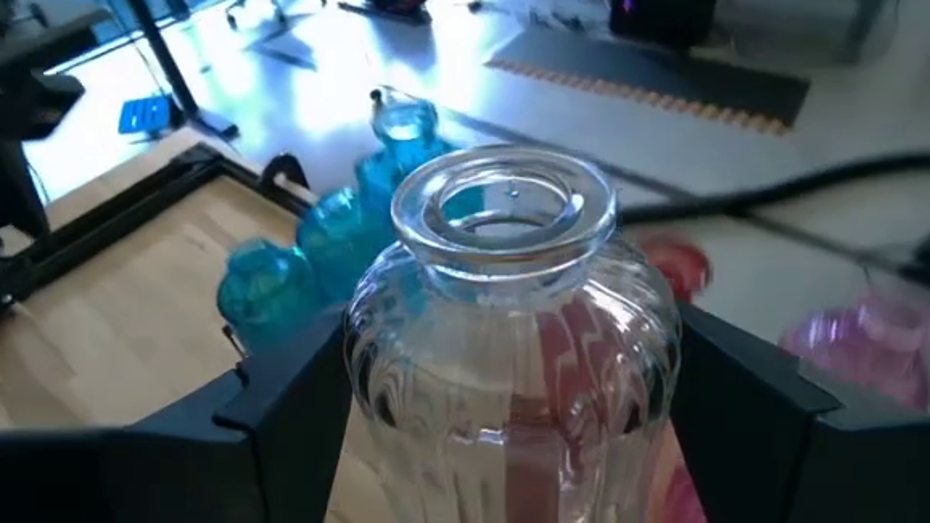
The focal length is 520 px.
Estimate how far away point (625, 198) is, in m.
1.913
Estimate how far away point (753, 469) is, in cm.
6.7
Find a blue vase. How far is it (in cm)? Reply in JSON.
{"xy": [269, 292], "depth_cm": 30.9}
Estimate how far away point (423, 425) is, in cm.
8.2
